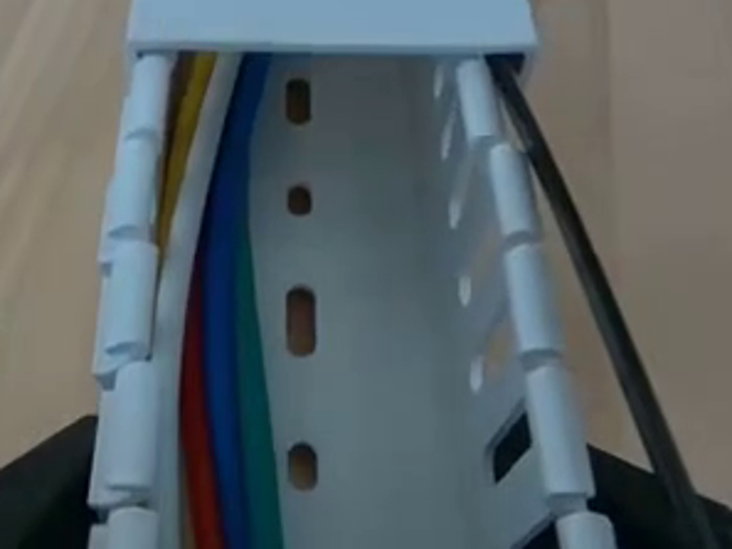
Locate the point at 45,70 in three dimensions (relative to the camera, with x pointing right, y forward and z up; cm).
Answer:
(-7.0, 16.8, 4.5)

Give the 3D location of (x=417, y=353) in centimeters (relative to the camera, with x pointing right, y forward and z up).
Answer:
(0.8, 13.1, -1.3)

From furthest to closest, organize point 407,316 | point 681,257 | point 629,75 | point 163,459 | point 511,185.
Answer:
point 629,75, point 681,257, point 407,316, point 511,185, point 163,459

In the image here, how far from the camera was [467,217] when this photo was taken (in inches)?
4.62

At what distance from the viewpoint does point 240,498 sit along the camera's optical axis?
0.345 feet

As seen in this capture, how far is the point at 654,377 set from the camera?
143 mm

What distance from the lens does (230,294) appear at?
0.372 feet

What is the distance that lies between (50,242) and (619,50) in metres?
0.13

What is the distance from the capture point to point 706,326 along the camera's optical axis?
15.0 centimetres

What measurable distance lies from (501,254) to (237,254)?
39mm

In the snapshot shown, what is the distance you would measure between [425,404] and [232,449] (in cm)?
3.4

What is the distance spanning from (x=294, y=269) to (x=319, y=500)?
0.130 ft

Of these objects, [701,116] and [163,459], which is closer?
[163,459]

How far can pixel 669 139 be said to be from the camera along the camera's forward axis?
17.2 cm

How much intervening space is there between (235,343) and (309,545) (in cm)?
3.1

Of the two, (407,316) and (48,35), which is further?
(48,35)

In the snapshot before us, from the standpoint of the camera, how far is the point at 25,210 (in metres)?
0.15

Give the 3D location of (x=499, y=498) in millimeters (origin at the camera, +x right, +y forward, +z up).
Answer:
(16, 102, -28)

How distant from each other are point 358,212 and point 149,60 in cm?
5.2

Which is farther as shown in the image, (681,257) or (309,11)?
(681,257)

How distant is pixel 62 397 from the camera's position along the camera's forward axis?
12.9cm

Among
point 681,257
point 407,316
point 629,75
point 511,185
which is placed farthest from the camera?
point 629,75

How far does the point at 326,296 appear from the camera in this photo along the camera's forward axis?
0.440 ft
